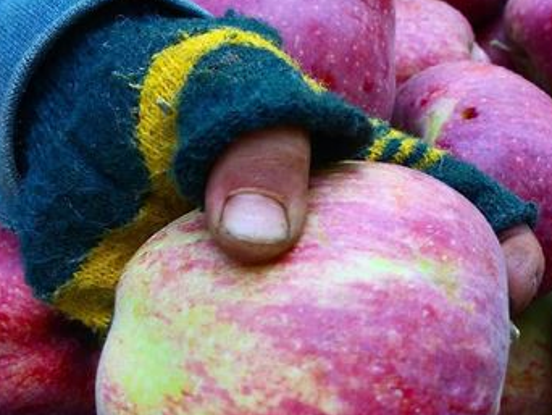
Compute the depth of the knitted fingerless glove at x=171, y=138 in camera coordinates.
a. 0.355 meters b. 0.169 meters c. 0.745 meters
a. 0.355 meters
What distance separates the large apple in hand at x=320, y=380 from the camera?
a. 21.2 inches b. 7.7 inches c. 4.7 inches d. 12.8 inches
d. 12.8 inches
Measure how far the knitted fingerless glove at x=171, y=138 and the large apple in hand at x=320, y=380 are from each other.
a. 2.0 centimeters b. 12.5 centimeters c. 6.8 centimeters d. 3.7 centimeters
c. 6.8 centimeters
